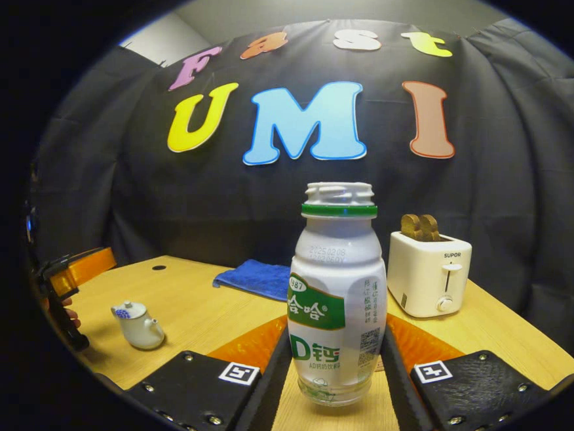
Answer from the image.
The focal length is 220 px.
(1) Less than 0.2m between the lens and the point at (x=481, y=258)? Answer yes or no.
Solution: No
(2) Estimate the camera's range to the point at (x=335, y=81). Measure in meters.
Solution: Around 0.526m
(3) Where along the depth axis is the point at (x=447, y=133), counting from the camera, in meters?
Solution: Around 0.433m
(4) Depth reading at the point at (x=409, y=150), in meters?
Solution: Around 0.474m
